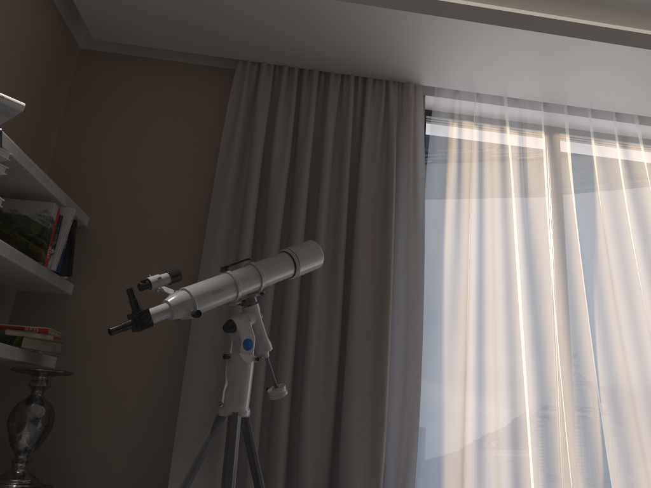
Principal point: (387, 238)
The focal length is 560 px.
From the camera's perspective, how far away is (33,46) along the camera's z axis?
243 cm

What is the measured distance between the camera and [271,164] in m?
2.74

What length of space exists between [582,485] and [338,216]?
67.4 inches

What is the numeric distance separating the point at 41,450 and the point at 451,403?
5.76ft

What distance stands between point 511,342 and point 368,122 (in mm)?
1321

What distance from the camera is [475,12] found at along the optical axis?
258 cm

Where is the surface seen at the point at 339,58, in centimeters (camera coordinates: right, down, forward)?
(-24, -92, 287)

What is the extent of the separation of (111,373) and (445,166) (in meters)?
1.88

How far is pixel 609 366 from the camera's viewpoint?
9.16ft

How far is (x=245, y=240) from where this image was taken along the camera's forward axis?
8.43ft

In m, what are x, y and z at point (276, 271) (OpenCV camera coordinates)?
(-0.40, 0.12, 2.00)

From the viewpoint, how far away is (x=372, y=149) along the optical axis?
2877mm

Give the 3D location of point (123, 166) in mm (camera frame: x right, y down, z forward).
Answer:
(-1295, -352, 2744)

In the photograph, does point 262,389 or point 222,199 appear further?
point 222,199

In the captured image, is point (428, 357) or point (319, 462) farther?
point (428, 357)

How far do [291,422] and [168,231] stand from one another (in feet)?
3.55

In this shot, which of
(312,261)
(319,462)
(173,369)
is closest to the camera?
(312,261)

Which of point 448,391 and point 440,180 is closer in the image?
point 448,391

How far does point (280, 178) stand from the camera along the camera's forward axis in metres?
2.71

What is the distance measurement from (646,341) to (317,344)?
166cm

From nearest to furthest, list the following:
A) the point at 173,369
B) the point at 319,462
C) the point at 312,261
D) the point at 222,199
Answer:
1. the point at 312,261
2. the point at 319,462
3. the point at 173,369
4. the point at 222,199

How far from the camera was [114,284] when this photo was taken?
257 cm

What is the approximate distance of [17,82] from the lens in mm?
2333
